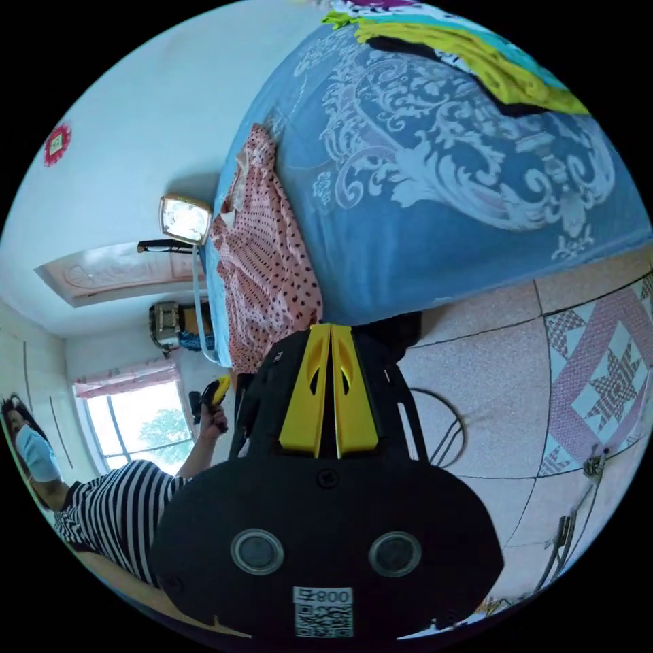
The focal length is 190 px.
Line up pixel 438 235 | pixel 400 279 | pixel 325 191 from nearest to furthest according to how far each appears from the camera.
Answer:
pixel 438 235, pixel 400 279, pixel 325 191

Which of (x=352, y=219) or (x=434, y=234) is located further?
(x=352, y=219)

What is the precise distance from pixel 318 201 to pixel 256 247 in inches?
8.37

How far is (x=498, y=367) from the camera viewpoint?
0.458m

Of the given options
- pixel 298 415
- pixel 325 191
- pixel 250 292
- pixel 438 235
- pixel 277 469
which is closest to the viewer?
pixel 277 469

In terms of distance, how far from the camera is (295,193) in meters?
0.256

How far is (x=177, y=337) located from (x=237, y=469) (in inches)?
102.93

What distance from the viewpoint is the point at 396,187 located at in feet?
0.442

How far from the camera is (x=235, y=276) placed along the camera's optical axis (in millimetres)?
512

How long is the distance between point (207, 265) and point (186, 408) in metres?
2.528

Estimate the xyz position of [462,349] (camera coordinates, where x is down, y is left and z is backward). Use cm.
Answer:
(5.9, -44.5, -54.4)

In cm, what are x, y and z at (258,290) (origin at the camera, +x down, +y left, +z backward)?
(-8.7, 15.2, -38.5)

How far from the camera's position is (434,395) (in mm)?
642

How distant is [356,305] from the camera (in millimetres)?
212

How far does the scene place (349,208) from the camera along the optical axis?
181 mm

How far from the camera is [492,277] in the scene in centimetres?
12.1

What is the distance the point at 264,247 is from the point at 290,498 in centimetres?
39.0

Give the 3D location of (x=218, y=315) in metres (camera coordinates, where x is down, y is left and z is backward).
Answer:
(-0.081, 0.576, -0.888)

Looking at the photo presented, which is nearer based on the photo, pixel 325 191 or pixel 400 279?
pixel 400 279

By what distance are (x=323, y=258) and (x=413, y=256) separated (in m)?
0.112

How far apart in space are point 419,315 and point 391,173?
560 mm

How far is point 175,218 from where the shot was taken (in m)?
0.797

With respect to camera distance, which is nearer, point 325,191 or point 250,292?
point 325,191
